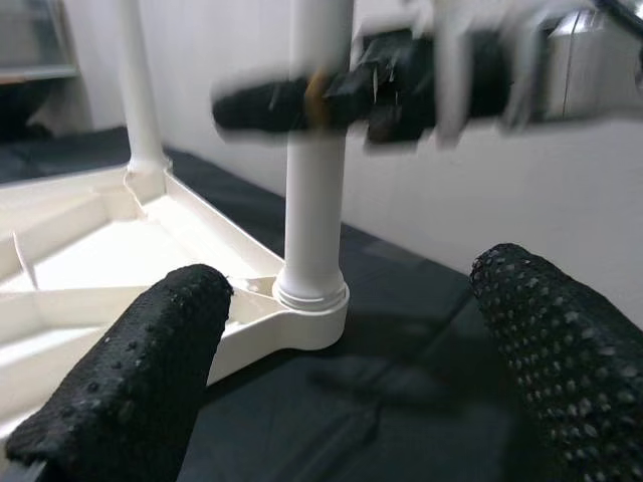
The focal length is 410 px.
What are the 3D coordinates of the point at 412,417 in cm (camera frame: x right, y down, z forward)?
(6.6, 13.1, 30.2)

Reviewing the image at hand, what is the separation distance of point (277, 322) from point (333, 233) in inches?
3.46

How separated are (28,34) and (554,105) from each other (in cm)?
105.1

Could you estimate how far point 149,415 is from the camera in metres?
0.062

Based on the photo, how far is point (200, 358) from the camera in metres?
0.079

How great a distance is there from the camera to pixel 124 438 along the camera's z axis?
0.057 m

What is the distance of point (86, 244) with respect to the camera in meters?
0.469

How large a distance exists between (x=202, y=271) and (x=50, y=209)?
0.497m

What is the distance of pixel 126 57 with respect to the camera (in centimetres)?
58.0

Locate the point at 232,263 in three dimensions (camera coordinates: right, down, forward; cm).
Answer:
(-10.0, 2.5, 45.2)

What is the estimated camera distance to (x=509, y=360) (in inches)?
3.31

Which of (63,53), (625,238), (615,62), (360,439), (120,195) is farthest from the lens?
(63,53)

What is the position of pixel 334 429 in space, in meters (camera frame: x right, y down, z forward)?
(0.008, 0.133, 0.288)

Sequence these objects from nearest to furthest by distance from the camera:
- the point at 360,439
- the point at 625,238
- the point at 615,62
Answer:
1. the point at 615,62
2. the point at 360,439
3. the point at 625,238

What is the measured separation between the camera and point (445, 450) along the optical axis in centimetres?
28.2

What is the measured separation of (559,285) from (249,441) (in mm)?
254

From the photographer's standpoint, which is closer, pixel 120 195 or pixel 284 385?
pixel 284 385

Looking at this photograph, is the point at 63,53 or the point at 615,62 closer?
the point at 615,62

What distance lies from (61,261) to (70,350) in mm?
225

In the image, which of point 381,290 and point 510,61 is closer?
point 510,61

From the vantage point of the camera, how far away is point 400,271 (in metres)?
0.477

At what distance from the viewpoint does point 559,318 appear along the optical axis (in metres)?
0.072

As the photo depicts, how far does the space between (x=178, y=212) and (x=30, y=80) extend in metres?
0.647
